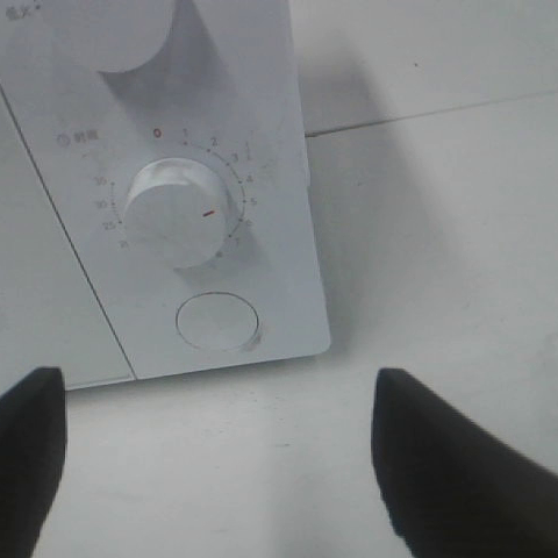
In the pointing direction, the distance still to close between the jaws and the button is 125 millimetres.
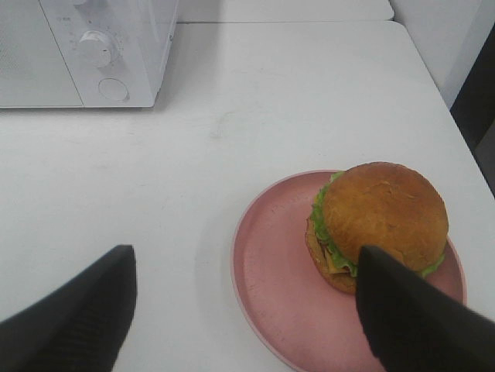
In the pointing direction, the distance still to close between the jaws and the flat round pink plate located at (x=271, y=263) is 224 millimetres.
